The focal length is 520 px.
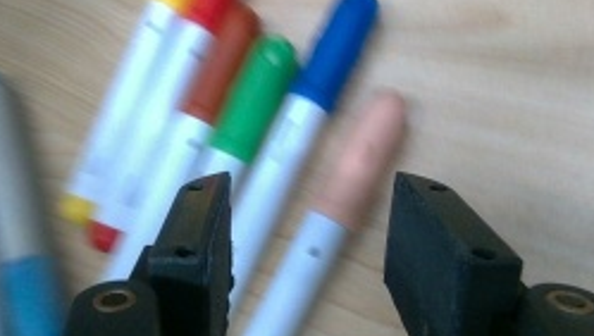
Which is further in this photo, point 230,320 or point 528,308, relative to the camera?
point 230,320

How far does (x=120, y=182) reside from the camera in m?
0.183

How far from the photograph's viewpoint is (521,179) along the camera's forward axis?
0.168m

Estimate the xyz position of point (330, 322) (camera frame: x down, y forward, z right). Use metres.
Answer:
(0.050, 0.167, 0.011)

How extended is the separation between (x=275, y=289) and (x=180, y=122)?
6.9 cm

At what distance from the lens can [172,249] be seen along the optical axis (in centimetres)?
7.6

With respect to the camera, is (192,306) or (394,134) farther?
(394,134)

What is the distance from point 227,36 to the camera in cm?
19.0

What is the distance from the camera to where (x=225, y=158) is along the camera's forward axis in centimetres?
17.6

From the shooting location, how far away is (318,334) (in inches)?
6.54

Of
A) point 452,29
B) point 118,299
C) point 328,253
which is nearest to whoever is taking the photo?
point 118,299

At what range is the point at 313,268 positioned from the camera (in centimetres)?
16.0

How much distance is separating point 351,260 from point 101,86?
0.416 ft

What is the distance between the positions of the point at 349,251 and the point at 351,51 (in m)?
0.068

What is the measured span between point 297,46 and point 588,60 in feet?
0.320

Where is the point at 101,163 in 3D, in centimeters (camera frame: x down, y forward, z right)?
(-0.2, 18.8, -7.3)

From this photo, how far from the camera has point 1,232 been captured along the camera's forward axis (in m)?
0.182
